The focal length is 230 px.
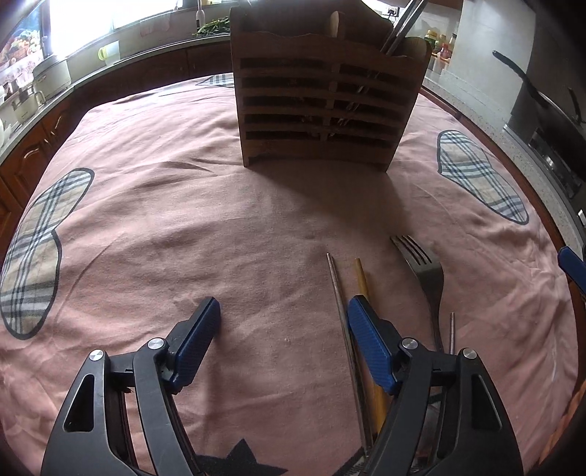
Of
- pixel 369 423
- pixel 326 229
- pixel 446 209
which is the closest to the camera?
pixel 369 423

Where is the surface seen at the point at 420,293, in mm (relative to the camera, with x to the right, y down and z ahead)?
(91, 35, 127)

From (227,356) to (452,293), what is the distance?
0.154m

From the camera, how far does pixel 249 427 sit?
82mm

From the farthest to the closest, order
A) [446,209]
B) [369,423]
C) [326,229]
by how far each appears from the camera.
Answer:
[446,209]
[326,229]
[369,423]

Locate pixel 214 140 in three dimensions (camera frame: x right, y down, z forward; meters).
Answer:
(-0.069, -0.101, 0.208)

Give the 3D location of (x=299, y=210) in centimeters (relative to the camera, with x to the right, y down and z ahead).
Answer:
(1.2, -2.1, 16.1)

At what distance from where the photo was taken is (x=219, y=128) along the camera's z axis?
0.729 ft

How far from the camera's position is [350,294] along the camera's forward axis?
0.127m

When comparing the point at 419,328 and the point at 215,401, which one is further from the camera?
the point at 419,328

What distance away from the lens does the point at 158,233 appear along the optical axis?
142 millimetres

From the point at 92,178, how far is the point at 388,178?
12.22 inches

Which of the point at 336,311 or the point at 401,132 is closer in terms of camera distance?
the point at 336,311

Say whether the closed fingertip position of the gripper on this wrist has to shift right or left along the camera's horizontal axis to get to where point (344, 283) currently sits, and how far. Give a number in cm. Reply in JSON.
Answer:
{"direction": "right", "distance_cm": 3.8}

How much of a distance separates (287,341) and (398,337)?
5.8 cm

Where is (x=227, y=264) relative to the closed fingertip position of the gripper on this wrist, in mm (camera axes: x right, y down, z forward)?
(-33, -20, 4)

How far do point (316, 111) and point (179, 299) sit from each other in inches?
6.38

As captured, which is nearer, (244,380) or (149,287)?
(244,380)

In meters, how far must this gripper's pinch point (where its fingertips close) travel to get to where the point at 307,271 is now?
0.023

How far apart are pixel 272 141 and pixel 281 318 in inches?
5.36

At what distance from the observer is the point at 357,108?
148 mm

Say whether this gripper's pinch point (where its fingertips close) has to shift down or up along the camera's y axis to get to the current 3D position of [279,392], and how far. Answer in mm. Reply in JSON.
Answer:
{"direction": "down", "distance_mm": 41}

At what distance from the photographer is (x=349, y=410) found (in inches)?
3.48

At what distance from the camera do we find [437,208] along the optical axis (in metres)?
0.175

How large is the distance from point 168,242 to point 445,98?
638mm

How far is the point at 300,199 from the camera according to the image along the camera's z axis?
167 mm

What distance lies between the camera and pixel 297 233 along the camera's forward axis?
0.150 m
